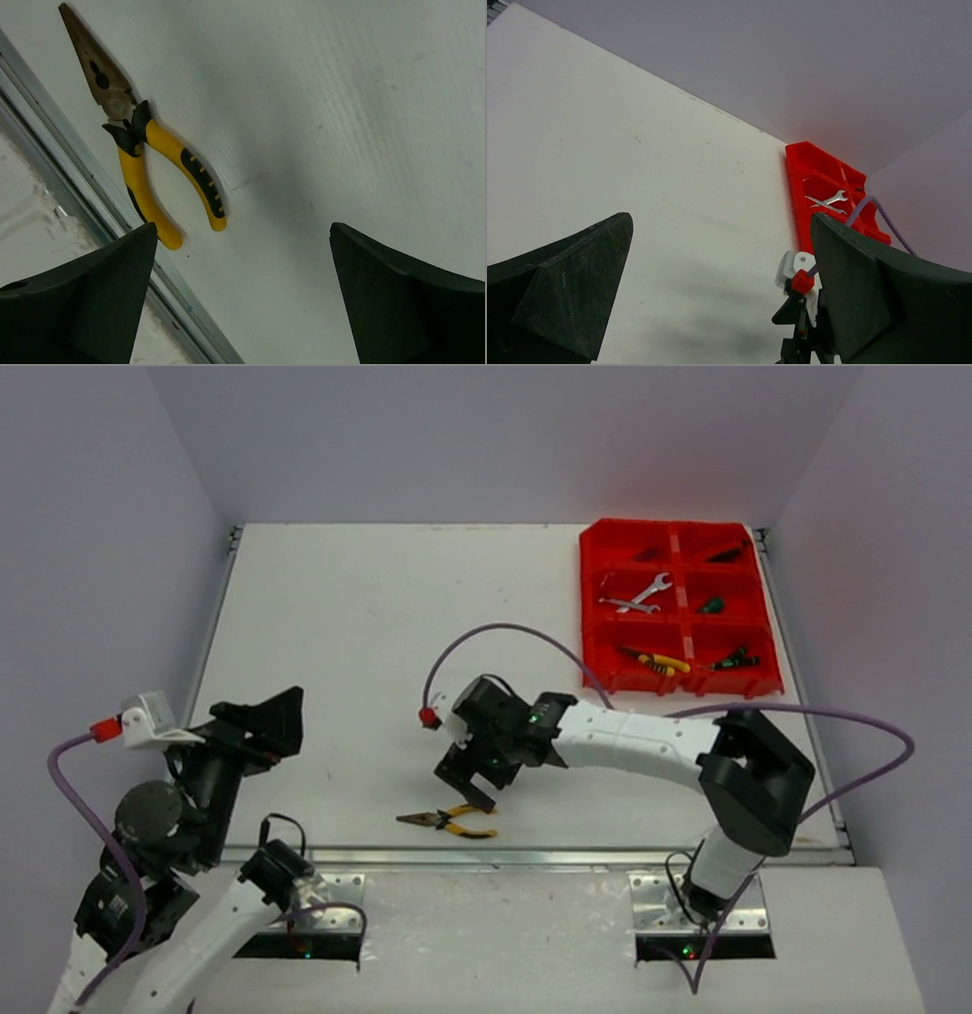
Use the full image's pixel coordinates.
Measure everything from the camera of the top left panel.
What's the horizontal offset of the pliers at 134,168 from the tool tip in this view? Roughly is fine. left by 69 mm
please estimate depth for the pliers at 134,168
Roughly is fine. about 191 mm
